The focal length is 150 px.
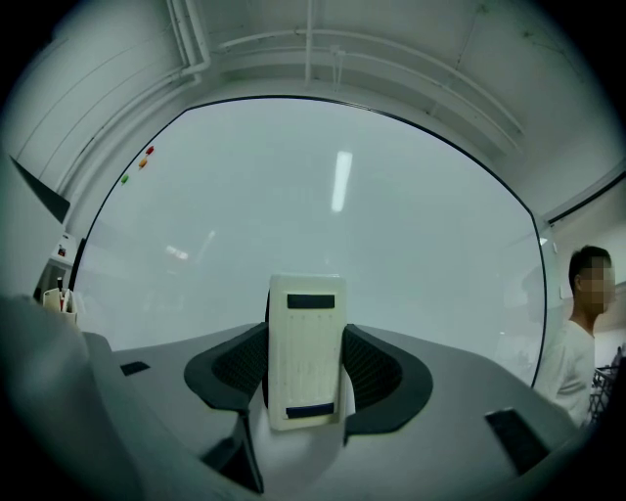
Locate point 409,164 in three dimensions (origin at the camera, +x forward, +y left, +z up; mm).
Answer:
(617, -493, 436)

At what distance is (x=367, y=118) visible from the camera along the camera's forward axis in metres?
0.803

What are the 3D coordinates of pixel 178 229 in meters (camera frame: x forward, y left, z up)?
(0.355, 0.406, 0.062)

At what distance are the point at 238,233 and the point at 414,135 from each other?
1.259m

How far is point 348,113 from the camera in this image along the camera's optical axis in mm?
801

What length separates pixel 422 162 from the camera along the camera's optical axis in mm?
648

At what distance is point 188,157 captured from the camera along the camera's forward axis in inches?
19.16

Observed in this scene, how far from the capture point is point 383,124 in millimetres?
797

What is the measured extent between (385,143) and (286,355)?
988 millimetres

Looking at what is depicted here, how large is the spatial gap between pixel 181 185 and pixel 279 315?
636mm

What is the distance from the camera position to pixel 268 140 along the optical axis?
1.841 ft

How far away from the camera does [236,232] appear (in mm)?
372

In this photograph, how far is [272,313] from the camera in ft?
0.291

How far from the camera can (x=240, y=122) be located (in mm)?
631

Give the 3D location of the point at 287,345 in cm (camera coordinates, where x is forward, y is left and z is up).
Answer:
(8.1, 1.6, -5.9)
